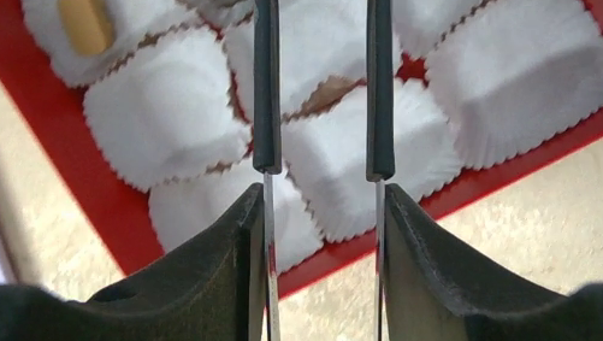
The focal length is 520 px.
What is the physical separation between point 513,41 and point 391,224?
17.5cm

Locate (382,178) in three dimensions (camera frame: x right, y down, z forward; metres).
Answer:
(0.022, 0.002, 0.139)

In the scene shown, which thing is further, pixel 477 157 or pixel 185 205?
pixel 185 205

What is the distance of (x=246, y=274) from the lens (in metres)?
0.096

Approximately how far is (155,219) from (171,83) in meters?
0.076

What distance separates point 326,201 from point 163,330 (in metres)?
0.219

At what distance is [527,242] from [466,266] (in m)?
0.219

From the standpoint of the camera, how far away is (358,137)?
0.271 meters

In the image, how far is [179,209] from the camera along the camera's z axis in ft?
0.974

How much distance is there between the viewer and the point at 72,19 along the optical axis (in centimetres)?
26.6

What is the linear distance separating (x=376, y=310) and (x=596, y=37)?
0.185m

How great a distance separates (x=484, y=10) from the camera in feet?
0.765

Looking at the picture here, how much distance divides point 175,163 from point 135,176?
0.078 feet

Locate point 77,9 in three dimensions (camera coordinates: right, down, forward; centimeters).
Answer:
(-11.3, -8.1, 26.4)

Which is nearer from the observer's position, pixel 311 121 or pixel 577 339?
pixel 577 339

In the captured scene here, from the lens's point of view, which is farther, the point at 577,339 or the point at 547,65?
the point at 547,65

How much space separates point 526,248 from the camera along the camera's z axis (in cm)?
28.3

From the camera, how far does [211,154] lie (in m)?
0.272

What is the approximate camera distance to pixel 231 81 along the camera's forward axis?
0.263 meters

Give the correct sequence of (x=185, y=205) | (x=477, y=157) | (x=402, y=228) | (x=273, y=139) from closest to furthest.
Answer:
1. (x=402, y=228)
2. (x=273, y=139)
3. (x=477, y=157)
4. (x=185, y=205)

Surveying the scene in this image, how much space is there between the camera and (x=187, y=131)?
0.274 meters

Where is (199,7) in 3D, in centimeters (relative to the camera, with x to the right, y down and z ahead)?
(-5.1, -8.1, 26.0)

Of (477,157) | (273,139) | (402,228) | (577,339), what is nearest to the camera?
(577,339)
